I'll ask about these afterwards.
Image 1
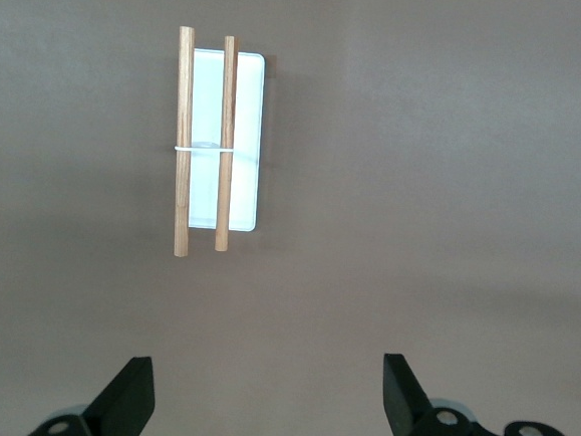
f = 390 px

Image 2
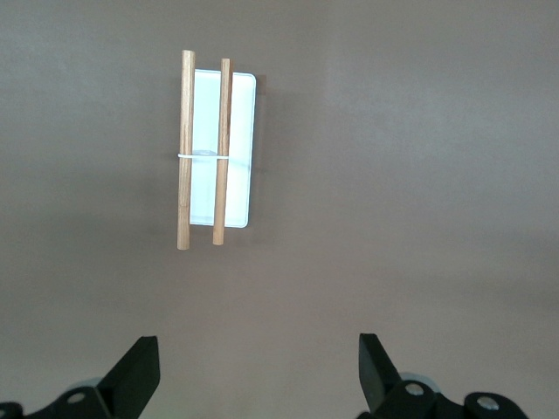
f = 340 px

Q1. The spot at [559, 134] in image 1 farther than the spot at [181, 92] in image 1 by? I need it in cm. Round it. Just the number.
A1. 14

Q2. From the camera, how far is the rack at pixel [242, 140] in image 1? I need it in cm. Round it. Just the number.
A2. 53

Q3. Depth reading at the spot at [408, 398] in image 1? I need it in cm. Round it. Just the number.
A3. 12

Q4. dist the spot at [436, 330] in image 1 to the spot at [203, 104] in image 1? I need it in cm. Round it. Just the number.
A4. 48

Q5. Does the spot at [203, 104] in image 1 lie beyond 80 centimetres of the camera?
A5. no

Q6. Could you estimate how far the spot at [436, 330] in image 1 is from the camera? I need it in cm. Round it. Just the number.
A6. 60

